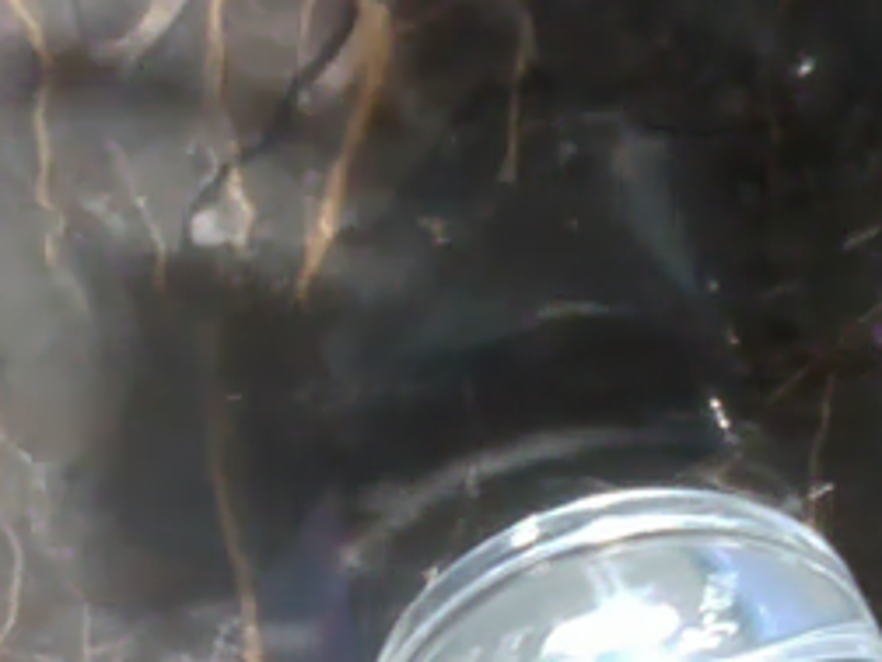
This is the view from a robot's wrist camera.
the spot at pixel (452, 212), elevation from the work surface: 0.000 m.
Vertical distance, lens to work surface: 0.154 m.
